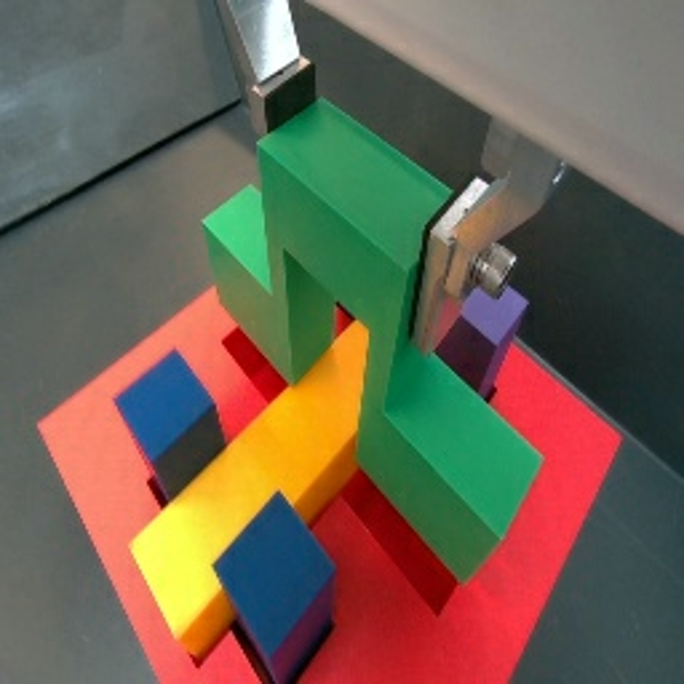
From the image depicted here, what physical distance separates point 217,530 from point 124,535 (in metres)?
0.058

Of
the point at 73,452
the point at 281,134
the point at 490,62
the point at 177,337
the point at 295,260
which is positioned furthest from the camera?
the point at 177,337

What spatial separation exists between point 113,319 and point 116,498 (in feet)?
0.515

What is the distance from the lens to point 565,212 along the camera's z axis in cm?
28.2

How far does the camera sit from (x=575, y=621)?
0.778 feet

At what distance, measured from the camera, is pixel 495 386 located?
246 mm

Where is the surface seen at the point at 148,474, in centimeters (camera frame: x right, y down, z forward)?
(-9.5, 5.1, 21.2)

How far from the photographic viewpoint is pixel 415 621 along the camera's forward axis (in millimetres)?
184

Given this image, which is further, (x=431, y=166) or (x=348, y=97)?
(x=348, y=97)

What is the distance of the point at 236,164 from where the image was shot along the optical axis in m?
0.431

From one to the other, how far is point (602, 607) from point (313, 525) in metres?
0.176

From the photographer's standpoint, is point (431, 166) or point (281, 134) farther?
point (431, 166)

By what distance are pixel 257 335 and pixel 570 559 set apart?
215 millimetres

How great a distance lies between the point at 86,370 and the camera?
30.4cm

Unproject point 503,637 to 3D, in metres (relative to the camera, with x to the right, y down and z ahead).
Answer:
(0.075, 0.098, 0.182)

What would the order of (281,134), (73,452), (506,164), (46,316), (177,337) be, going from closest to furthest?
(506,164) → (281,134) → (73,452) → (177,337) → (46,316)

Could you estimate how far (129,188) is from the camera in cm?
40.6

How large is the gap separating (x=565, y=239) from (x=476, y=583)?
0.629 ft

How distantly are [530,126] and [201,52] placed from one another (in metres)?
0.486

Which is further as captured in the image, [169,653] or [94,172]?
[94,172]

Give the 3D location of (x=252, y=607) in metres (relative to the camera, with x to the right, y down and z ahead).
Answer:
(-0.026, 0.064, 0.134)

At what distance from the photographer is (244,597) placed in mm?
135

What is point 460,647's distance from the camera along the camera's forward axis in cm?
18.0
